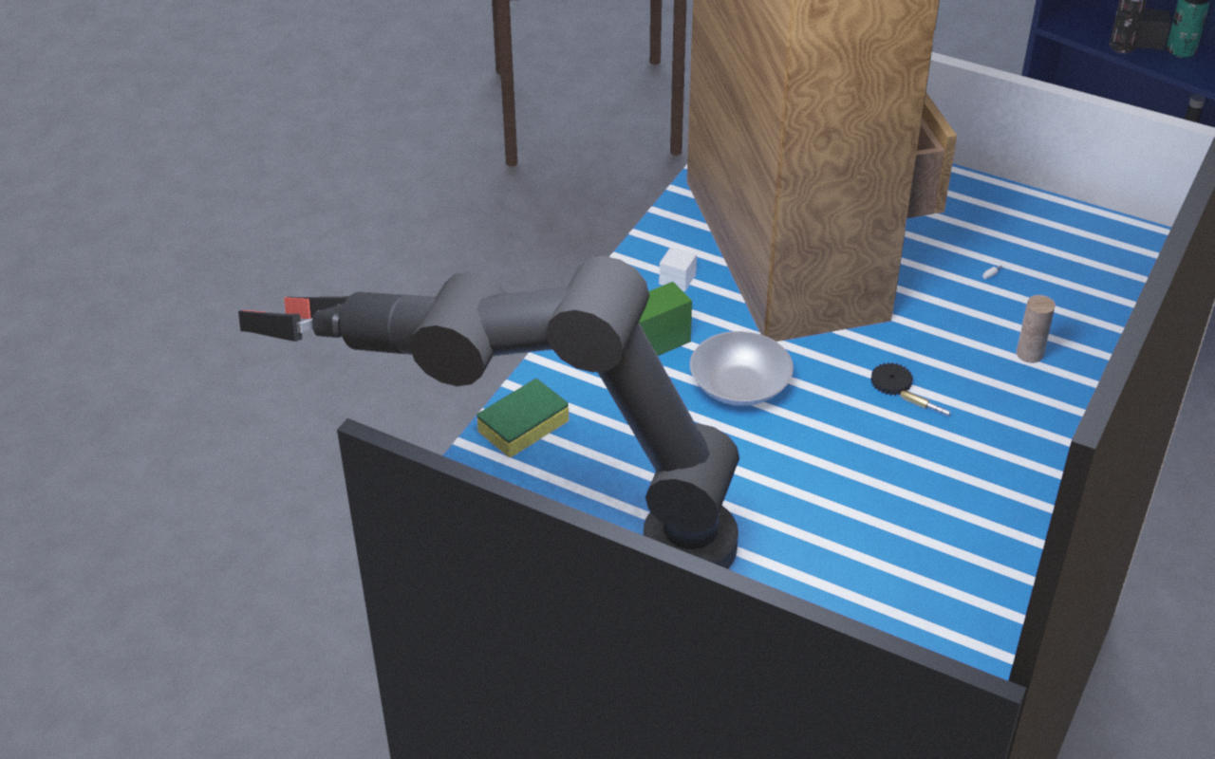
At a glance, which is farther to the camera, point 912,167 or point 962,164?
point 962,164

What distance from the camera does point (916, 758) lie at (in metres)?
1.665

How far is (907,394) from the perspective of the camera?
2.086 m

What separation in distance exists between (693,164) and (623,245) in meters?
0.160

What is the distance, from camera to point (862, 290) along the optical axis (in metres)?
2.151

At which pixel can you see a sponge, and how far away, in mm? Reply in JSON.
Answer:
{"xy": [523, 417], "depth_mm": 2031}

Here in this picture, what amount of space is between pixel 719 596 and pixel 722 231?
747 millimetres

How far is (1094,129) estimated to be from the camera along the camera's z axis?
2.336 metres

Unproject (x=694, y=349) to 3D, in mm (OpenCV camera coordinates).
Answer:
(111, -38, 2164)

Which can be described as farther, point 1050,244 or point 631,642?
point 1050,244

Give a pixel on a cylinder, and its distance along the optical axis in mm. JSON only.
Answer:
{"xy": [1036, 328], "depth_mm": 2103}

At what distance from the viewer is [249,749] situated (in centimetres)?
272.6

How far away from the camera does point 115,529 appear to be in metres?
3.071

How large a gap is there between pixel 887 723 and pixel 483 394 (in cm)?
177.6

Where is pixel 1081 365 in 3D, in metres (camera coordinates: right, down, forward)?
(0.600, -0.017, 2.139)

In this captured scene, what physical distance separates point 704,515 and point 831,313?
0.462m

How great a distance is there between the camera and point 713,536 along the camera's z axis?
187.7 centimetres

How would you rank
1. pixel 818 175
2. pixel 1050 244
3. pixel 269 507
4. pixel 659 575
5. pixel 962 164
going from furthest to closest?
1. pixel 269 507
2. pixel 962 164
3. pixel 1050 244
4. pixel 818 175
5. pixel 659 575

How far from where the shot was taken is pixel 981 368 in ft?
7.008
